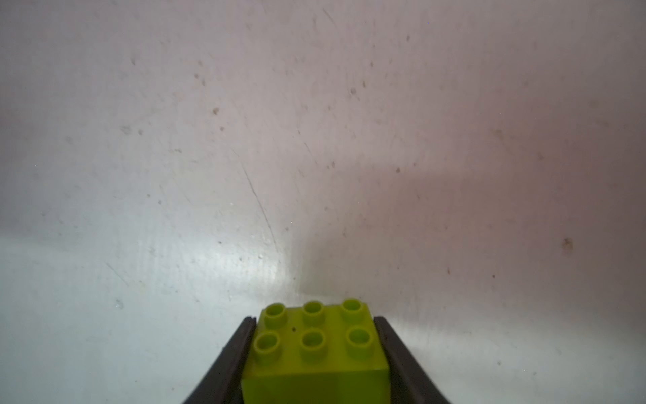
quick check: the lime-green six-stud brick at pixel 316,353 or the spot at pixel 373,161 closer to cam? Answer in JSON.
Answer: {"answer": "lime-green six-stud brick at pixel 316,353"}
For the spot at pixel 90,166 and the spot at pixel 549,195, which is farther from the camera? Answer in JSON.
Answer: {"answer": "spot at pixel 90,166"}
Measure how far the spot at pixel 506,368 and the spot at pixel 373,161 are from each other. Answer in mm. A rough figure will do. Answer in JSON.
Answer: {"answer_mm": 130}
Would you say the spot at pixel 466,30 sits under 62 millimeters away from the camera? Answer in JSON.
Answer: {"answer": false}
I'd like the distance from the camera to the spot at pixel 362,146. Answer in mm. A rough figure will do. Answer in JSON.
Answer: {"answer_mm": 119}
The spot at pixel 506,368 is less than 78 millimeters from camera, true? Answer in JSON.
Answer: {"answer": false}
